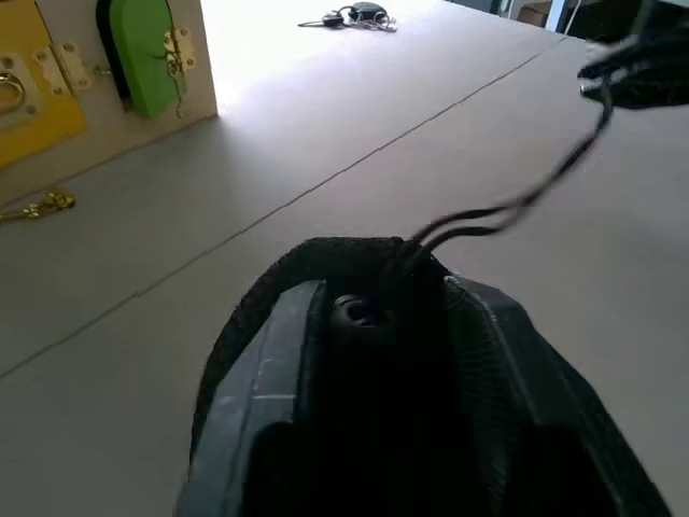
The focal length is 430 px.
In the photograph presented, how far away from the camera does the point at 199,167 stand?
0.946 feet

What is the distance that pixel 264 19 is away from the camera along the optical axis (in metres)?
0.514

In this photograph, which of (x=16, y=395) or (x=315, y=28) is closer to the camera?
(x=16, y=395)

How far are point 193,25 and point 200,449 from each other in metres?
0.294

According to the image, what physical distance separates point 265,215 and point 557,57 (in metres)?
0.411

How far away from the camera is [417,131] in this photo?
337 mm

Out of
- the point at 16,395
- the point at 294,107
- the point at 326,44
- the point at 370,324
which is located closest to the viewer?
the point at 370,324

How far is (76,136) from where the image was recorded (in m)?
0.259

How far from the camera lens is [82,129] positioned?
25.9 centimetres

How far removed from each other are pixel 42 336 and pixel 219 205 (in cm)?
11.5

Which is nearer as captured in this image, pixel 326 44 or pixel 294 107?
pixel 294 107

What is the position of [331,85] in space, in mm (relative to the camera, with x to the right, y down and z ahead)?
(-11, -162, 390)

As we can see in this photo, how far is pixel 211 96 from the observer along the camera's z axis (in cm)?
33.0

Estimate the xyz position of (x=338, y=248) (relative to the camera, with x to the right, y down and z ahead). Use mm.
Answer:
(-1, -3, 115)

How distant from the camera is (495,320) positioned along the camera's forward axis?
0.239 ft

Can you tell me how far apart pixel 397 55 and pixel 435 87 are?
83 mm

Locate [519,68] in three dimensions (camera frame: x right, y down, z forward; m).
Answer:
(0.186, -0.204, 0.444)

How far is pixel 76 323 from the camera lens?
19.6 cm

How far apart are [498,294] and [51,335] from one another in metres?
0.196

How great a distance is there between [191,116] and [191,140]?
25mm

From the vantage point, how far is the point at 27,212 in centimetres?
24.2

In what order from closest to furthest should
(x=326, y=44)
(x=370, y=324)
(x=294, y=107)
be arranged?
(x=370, y=324) → (x=294, y=107) → (x=326, y=44)

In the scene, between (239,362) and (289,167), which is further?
(289,167)
